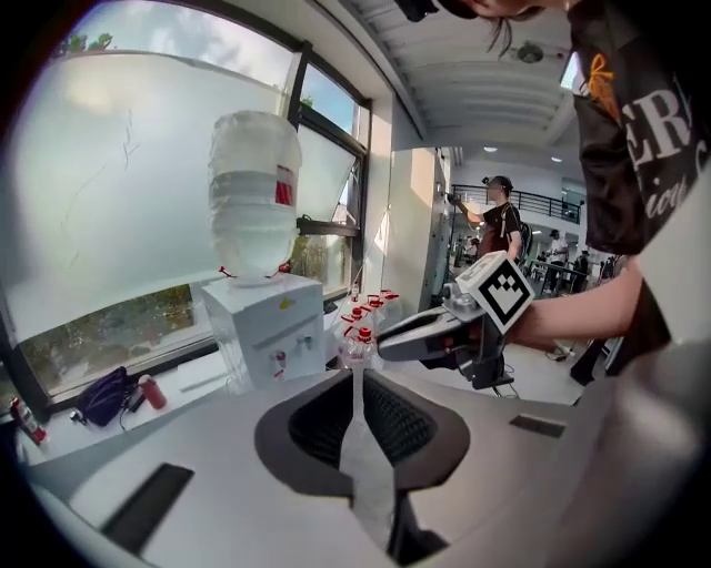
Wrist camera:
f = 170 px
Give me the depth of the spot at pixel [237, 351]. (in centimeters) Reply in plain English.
The spot at pixel [237, 351] sits 35.3 centimeters from the camera.

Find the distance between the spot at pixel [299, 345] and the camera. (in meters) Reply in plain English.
The spot at pixel [299, 345] appears at a camera distance of 0.519 meters.

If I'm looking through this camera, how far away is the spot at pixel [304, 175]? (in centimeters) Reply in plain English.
The camera is separated from the spot at pixel [304, 175] by 113.9 centimeters.

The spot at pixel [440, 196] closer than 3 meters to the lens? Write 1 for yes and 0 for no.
1

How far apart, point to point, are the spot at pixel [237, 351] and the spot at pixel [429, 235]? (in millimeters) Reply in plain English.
The spot at pixel [429, 235] lies at a distance from the spot at pixel [237, 351] of about 1507 millimeters.

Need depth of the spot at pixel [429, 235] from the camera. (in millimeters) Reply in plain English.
In this image, the depth of the spot at pixel [429, 235] is roughly 1375 millimeters.

